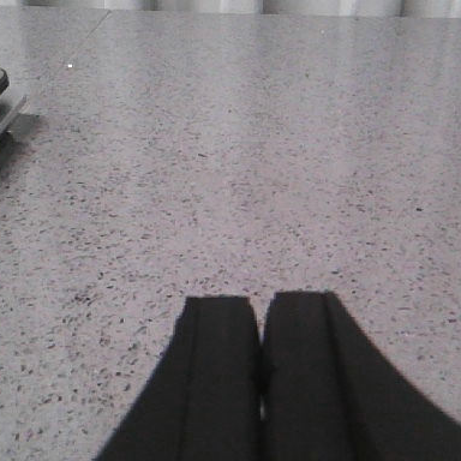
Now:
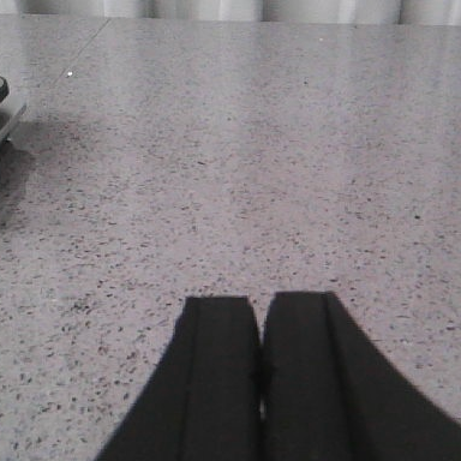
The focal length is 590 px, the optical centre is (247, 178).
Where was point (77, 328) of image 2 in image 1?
[78, 320]
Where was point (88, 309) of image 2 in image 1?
[89, 300]
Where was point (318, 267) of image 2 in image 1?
[320, 259]
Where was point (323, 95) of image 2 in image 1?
[324, 87]
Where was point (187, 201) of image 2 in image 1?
[188, 193]
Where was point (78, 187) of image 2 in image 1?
[79, 180]
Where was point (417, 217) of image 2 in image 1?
[418, 210]
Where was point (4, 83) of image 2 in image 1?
[4, 75]
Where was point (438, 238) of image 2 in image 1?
[440, 230]
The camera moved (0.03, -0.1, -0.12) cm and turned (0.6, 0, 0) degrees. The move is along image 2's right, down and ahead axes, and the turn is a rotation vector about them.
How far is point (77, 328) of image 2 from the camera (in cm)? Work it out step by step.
Same point in image 1: (78, 320)
Lens distortion: small
Corrected for the turn = (78, 320) rotated by (-0.6, 0, 0) degrees = (78, 327)
Shift in x = 78 - 77 = 1 px, too small to triangulate
Estimated depth ≈ 22.9 cm
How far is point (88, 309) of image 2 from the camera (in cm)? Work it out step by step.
Same point in image 1: (89, 300)
Lens distortion: small
Corrected for the turn = (89, 300) rotated by (-0.6, 0, 0) degrees = (89, 306)
Shift in y = 306 - 309 = -3 px, too small to triangulate
Estimated depth ≈ 23.8 cm
